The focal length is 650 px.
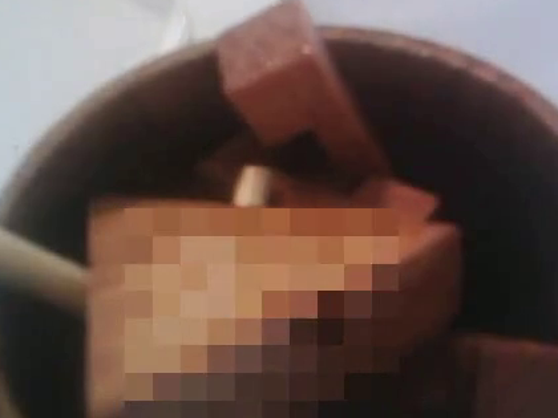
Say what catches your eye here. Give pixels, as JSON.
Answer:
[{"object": "wooden cup", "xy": [440, 109]}]

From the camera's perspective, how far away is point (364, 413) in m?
0.076

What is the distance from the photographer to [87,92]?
1.321 ft

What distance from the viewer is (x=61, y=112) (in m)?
0.385

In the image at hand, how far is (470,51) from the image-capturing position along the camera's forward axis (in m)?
0.540

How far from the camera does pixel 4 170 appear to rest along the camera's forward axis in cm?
34.6

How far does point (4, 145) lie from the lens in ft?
1.157

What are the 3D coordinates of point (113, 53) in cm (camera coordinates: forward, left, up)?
(42.9, 10.8, 10.2)

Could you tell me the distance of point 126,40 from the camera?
1.449ft

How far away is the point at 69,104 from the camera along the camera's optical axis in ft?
1.283
